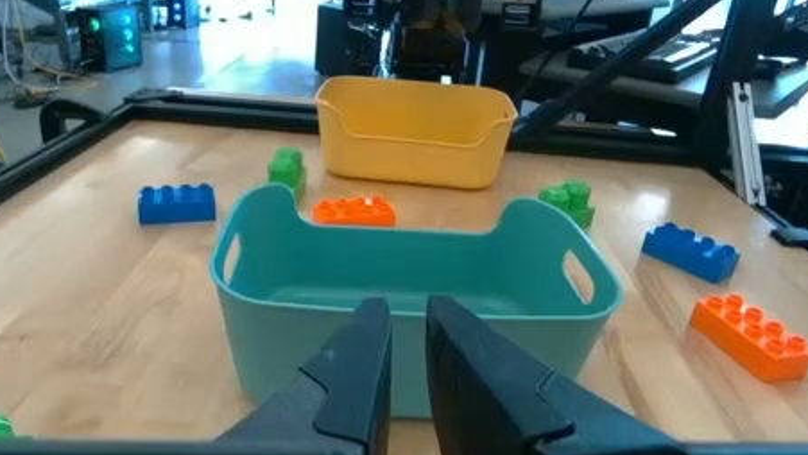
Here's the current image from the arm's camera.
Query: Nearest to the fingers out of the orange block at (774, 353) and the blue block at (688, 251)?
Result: The orange block.
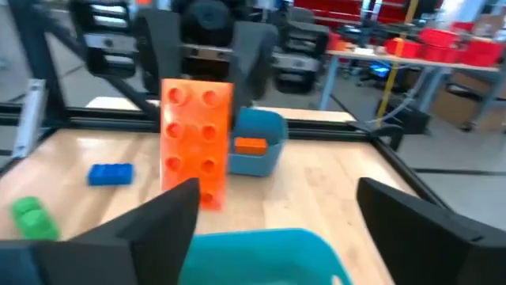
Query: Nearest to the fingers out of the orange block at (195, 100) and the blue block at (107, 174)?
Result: The orange block.
